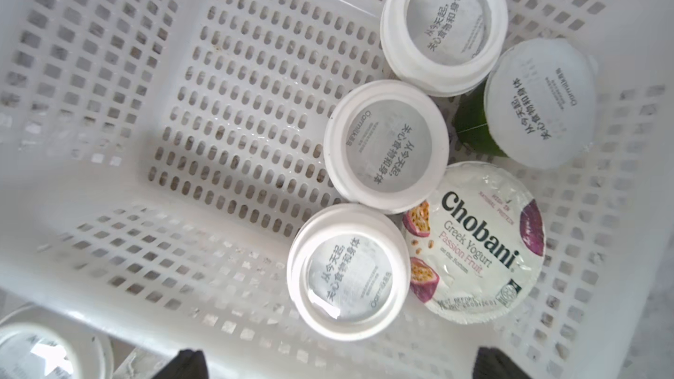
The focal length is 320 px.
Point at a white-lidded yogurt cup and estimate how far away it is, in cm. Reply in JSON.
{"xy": [384, 134], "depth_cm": 18.2}
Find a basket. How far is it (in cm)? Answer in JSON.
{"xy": [166, 38], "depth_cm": 23.4}
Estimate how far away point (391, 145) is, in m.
0.18
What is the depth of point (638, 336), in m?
0.27
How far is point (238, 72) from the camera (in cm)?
25.0
